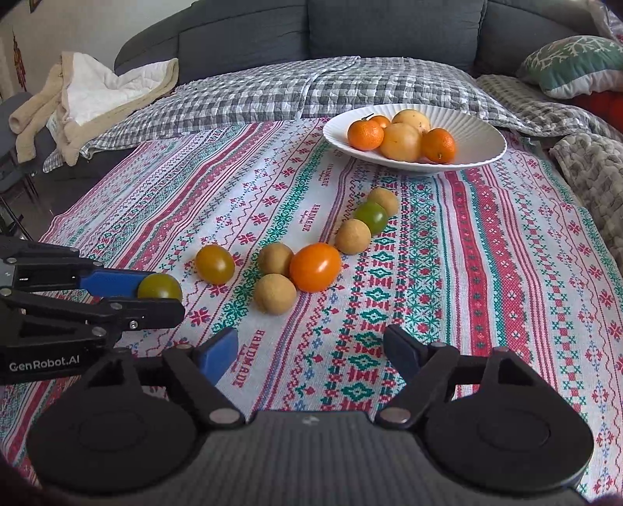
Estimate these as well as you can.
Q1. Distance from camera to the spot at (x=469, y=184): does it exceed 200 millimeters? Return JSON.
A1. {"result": true}

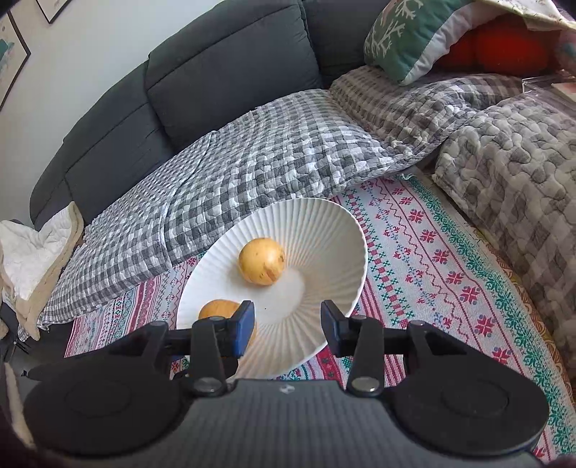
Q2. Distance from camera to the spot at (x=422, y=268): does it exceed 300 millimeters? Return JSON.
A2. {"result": false}

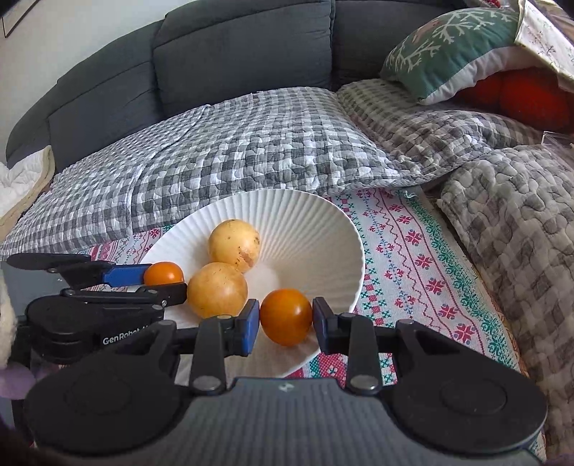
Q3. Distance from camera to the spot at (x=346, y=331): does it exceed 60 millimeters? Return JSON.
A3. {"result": true}

